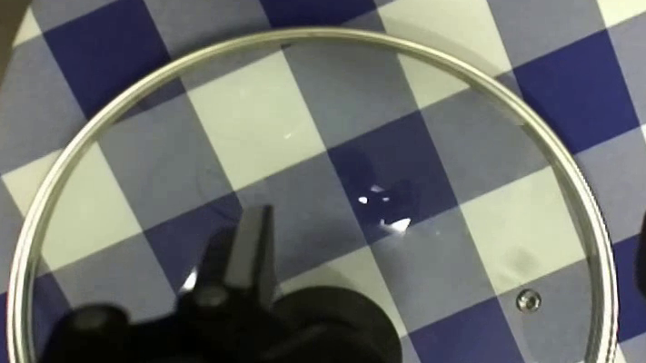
In three-dimensional space, how far apart are the point at column 507, row 141 and the point at column 443, row 167, in centimeters? Answer: 2.8 centimetres
what is distance between the point at column 486, row 218 and the point at column 328, row 264
Give it in centimeters. Answer: 6.9 centimetres
What's the depth to the point at column 328, row 264, in centimeters? Answer: 28.0 centimetres
Estimate how far the point at column 434, row 171 lies from the point at column 594, row 36 in the physical scene. Give it in centimeters. Answer: 8.2 centimetres
Guess how far the point at column 507, row 141 is from the lens. Give it in centimeters. Answer: 27.0 centimetres
Does the point at column 536, row 174 fall at a range of less than 12 centimetres from the camera? Reply YES or NO. Answer: NO
